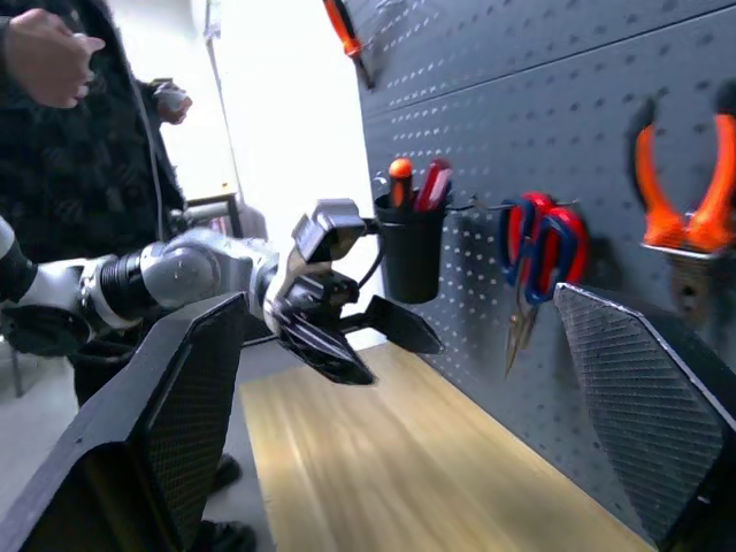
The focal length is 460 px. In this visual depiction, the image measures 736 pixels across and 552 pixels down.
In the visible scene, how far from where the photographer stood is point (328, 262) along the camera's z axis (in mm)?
370

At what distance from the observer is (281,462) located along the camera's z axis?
0.534 meters

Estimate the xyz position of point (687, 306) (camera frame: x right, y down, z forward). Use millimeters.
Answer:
(201, 19, 274)

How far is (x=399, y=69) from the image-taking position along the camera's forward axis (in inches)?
23.16

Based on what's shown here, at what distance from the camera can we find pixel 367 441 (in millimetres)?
551

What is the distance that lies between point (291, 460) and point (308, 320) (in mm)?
254

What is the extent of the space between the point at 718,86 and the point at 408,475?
421 mm

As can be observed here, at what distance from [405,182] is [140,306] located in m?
0.281

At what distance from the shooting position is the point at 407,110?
59.9 centimetres

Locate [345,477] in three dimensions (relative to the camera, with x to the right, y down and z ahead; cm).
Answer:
(-1.6, 22.1, 49.3)

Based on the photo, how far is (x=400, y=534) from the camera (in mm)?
408

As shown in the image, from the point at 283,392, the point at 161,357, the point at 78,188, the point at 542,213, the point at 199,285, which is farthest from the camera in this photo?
the point at 78,188

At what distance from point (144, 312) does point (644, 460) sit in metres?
0.450

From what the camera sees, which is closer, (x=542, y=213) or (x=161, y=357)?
(x=161, y=357)

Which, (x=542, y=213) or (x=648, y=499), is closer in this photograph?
(x=648, y=499)

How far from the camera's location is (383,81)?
644 millimetres

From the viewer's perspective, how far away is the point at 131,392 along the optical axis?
0.064 meters

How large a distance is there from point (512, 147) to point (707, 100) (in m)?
0.176

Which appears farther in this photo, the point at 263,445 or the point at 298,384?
the point at 298,384

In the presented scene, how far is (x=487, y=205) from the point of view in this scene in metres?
0.480

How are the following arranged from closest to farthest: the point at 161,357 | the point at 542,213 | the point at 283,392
1. the point at 161,357
2. the point at 542,213
3. the point at 283,392

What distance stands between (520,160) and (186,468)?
414 millimetres

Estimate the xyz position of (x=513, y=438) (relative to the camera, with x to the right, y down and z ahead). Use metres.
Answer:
(0.174, 0.185, 0.512)
